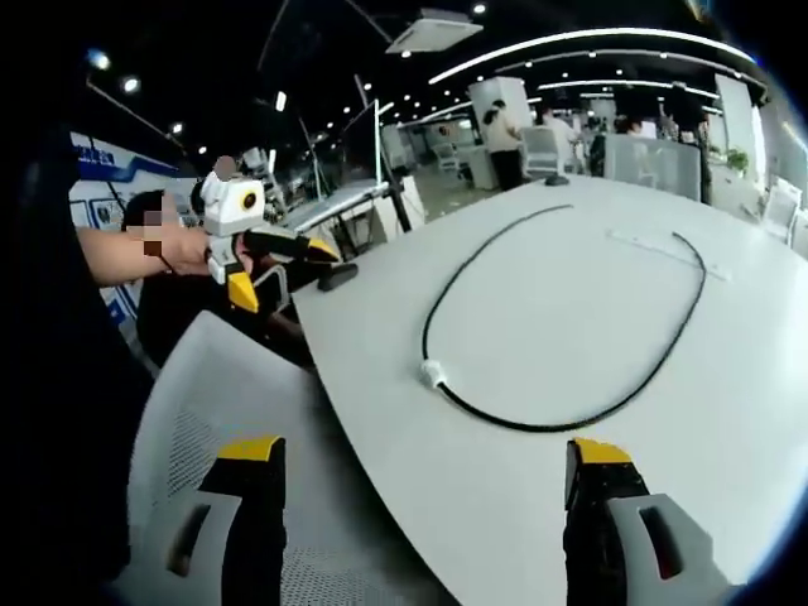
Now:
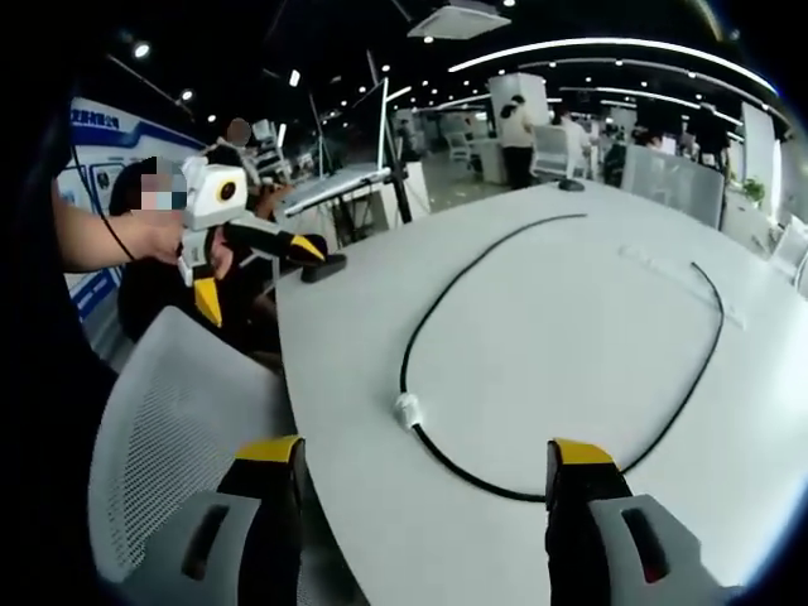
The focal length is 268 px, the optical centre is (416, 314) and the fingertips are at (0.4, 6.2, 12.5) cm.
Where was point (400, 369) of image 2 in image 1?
[421, 342]
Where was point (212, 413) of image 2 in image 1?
[250, 405]
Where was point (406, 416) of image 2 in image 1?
[431, 378]
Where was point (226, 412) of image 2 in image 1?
[263, 405]
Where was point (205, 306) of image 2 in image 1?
[241, 296]
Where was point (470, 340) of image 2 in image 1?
[479, 315]
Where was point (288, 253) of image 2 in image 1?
[306, 255]
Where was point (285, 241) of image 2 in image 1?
[303, 245]
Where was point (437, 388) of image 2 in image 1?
[455, 353]
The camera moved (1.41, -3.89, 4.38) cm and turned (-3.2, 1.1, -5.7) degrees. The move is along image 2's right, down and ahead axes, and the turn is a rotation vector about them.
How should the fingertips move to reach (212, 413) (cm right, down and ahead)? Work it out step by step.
Match in image 1: (250, 405)
Lens distortion: too large to triangulate
Depth by eye ≈ 21.1 cm
Right of the camera ≈ -21.8 cm
Down from the camera ≈ 10.6 cm
From the fingertips = (right, down, depth) - fingertips = (-21.8, 10.6, 21.1) - (0.4, 6.2, 12.5) = (-22.2, 4.4, 8.6) cm
Would closing now pinch that exact spot? no
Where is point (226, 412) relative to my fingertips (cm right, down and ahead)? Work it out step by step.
Match in image 1: (263, 405)
Lens distortion: too large to triangulate
Depth by eye ≈ 23.0 cm
Right of the camera ≈ -21.2 cm
Down from the camera ≈ 11.0 cm
From the fingertips = (right, down, depth) - fingertips = (-21.2, 11.0, 23.0) - (0.4, 6.2, 12.5) = (-21.6, 4.8, 10.5) cm
Would closing now pinch that exact spot? no
